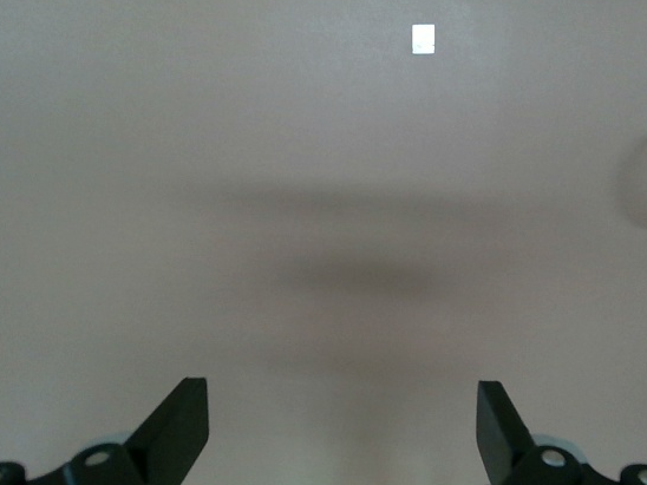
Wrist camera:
**Question:** Work out how much the end effector should move sideways and vertically to point at the small white sticker near [423, 33].
1. left by 64mm; up by 230mm
2. right by 64mm; down by 230mm
3. left by 64mm; down by 230mm
4. right by 64mm; up by 230mm
**Answer:** 4.

**Question:** Measured only along the gripper's pointing direction, how far away from the fingertips is the small white sticker near [423, 33]?
1. 738mm
2. 351mm
**Answer:** 2.

